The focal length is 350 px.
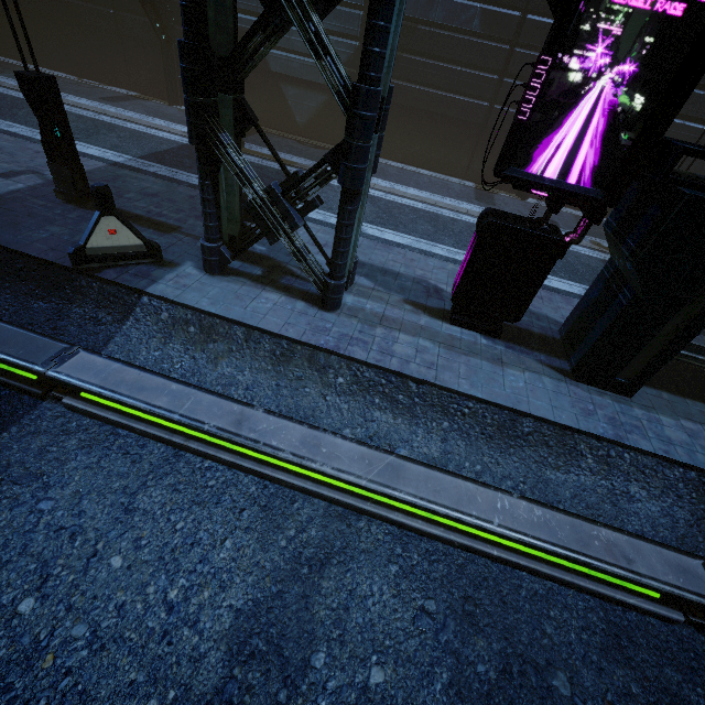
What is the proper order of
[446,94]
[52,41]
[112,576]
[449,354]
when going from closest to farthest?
[112,576], [449,354], [446,94], [52,41]

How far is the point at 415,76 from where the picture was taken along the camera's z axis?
15094 millimetres

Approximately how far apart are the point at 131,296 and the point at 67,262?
4.82 feet

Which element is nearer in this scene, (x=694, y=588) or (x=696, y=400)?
(x=694, y=588)

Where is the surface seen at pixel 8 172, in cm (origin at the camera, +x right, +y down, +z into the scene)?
(-893, -467, 915)

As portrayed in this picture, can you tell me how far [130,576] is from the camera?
424cm

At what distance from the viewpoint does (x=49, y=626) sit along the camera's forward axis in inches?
150

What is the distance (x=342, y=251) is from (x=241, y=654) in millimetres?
5775

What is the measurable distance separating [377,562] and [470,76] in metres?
17.9

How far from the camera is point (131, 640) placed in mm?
3832

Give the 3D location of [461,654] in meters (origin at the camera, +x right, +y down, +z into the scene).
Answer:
(1.31, 3.65, 4.25)

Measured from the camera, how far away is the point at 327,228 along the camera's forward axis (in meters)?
10.1

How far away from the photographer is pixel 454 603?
4.64 meters

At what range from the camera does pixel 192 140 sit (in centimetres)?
567

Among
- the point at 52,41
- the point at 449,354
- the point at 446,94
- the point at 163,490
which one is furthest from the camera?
the point at 52,41

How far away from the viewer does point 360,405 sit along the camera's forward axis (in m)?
6.29

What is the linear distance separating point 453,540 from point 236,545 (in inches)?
119

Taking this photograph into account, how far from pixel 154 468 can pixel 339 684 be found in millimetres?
3667

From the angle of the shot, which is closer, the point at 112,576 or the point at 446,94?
the point at 112,576

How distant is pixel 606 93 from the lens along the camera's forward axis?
192 inches

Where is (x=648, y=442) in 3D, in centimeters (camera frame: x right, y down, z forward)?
(500, 152, 596)

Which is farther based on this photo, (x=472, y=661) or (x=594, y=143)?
(x=594, y=143)

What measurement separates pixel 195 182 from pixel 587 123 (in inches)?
404
